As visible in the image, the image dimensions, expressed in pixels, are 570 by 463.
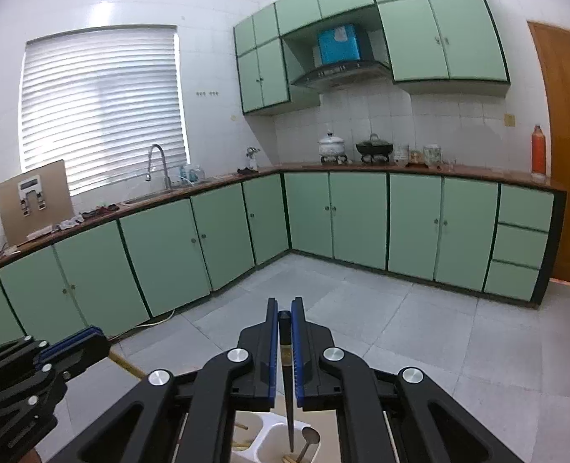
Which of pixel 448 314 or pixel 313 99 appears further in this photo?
pixel 313 99

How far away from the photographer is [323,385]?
0.226 ft

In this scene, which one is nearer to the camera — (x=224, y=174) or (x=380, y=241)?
(x=380, y=241)

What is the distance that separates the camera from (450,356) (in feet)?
3.133

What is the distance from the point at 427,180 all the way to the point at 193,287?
168.6 cm

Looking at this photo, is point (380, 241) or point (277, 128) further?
point (277, 128)

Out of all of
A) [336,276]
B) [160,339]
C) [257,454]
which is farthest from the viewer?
[336,276]

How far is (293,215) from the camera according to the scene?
226.5 centimetres

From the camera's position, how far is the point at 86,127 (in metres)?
1.386

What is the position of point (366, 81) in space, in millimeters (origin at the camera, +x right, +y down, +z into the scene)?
(714, -1330, 1904)

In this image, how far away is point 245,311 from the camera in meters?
1.592

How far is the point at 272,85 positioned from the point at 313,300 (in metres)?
1.849

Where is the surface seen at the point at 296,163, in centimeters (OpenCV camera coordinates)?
(12.1, -71.7, 264.1)

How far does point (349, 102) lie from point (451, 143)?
0.988 metres

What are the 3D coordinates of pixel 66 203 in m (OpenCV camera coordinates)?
(-1.354, -0.186, 1.146)

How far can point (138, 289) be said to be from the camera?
4.598 ft

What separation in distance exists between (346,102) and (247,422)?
241.9cm

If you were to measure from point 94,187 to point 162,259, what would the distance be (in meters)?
0.845

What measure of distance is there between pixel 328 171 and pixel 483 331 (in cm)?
151.9

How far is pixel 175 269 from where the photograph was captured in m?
1.559

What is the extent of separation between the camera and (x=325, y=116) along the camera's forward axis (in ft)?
7.585

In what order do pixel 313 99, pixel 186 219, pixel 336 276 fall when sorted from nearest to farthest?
pixel 186 219, pixel 336 276, pixel 313 99

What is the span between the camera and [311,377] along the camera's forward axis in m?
0.073
